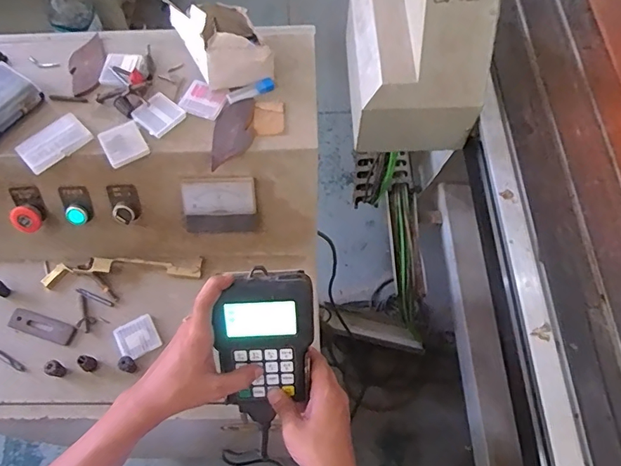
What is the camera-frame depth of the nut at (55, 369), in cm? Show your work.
Edge pixels: (43, 369), (67, 369)
Real span parallel to the image plane ≈ 3.2 cm
Span in pixels = 67 - 43 = 24 px
Focal length ≈ 470 px
Distance from the camera = focal length · real span / span in pixels = 470 · 3.2 / 24 = 62.7 cm
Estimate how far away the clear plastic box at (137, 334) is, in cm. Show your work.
Edge pixels: (118, 347), (156, 328)
Real span parallel to the image plane ≈ 6.1 cm
Span in pixels = √((156 - 118)² + (347 - 328)²) = 42 px
Distance from the camera = focal length · real span / span in pixels = 470 · 6.1 / 42 = 68.3 cm
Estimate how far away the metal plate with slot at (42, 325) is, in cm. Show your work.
Edge pixels: (11, 316), (73, 337)
Real span parallel to the image plane ≈ 9.5 cm
Span in pixels = √((73 - 11)² + (337 - 316)²) = 65 px
Distance from the camera = focal length · real span / span in pixels = 470 · 9.5 / 65 = 68.7 cm
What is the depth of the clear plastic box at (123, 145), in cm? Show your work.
Edge pixels: (104, 153), (142, 135)
Real span parallel to the image plane ≈ 5.6 cm
Span in pixels = √((142 - 104)² + (153 - 135)²) = 42 px
Distance from the camera = focal length · real span / span in pixels = 470 · 5.6 / 42 = 62.7 cm
